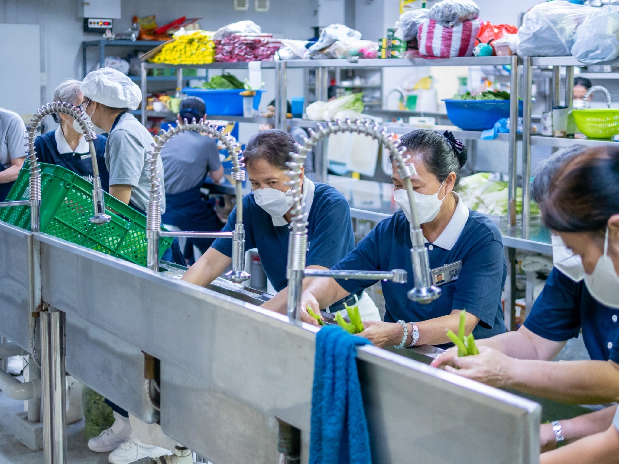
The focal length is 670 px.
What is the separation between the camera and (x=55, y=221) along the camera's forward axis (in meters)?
2.25

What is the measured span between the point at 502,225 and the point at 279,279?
2015 mm

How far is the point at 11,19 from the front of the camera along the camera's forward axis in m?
6.96

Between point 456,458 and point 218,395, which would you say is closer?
point 456,458

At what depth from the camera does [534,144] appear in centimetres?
370

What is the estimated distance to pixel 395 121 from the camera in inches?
202

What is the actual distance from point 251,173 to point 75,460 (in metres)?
1.57

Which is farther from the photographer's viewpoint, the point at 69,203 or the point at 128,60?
the point at 128,60

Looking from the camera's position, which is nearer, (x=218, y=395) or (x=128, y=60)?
(x=218, y=395)

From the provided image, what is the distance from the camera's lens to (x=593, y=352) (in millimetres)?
1566

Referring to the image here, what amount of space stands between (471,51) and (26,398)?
2968 mm

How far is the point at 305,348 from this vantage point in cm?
123

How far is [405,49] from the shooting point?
166 inches

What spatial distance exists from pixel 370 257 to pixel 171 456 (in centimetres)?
92

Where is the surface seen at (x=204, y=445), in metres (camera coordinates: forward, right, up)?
(1.55, -0.24, -0.49)

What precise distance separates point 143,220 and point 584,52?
2235 millimetres

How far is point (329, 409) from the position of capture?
114cm

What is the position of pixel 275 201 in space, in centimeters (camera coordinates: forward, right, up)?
(201, -10, 9)

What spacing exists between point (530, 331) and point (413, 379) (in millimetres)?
749

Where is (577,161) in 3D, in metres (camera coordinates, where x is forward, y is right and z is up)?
(1.27, 0.51, 0.13)

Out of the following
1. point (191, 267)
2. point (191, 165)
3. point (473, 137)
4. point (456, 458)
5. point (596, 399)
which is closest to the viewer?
point (456, 458)

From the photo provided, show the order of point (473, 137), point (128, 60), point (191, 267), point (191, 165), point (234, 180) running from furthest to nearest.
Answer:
point (128, 60) → point (191, 165) → point (473, 137) → point (191, 267) → point (234, 180)

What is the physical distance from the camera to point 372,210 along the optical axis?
432 cm
